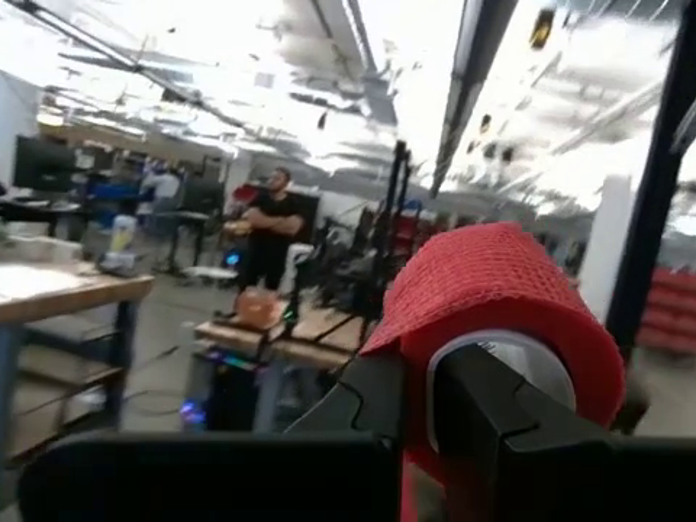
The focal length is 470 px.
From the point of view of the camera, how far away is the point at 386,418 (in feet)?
0.204

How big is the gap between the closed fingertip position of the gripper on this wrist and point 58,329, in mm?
1934

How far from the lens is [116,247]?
284.8cm

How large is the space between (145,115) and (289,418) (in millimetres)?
4189

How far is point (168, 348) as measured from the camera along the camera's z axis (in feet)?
12.608

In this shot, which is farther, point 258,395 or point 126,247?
point 126,247

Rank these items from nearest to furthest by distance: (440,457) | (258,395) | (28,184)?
(440,457) < (258,395) < (28,184)

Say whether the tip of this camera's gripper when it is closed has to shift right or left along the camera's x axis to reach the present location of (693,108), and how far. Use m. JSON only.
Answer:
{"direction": "right", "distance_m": 0.401}

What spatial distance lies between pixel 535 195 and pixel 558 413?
501.6cm

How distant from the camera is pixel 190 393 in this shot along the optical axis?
8.530ft

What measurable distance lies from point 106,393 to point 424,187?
12.121 ft

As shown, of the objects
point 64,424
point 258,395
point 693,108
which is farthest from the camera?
point 258,395

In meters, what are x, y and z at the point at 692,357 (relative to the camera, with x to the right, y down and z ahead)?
(3.512, 0.983, 4.546)

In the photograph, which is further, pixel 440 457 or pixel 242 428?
pixel 242 428

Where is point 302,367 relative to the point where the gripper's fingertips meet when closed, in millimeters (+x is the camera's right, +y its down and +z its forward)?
(-245, 522, 2292)

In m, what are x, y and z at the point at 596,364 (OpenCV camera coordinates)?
(0.048, 0.020, 0.087)

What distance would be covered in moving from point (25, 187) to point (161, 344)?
1.585 m

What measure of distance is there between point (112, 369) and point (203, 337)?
0.489 metres

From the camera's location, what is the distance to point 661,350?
4.585 m

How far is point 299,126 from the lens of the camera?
5192 millimetres

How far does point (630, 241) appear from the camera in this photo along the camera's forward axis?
59.5 centimetres

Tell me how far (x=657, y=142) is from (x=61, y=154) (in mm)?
4451

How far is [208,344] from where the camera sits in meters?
2.493

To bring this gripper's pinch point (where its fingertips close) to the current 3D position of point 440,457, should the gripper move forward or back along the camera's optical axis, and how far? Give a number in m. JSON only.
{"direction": "back", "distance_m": 0.021}

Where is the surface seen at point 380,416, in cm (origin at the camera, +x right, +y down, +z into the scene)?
(0.4, 2.1, 6.3)

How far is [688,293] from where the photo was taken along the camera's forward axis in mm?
4516

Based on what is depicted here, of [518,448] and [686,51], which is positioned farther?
[686,51]
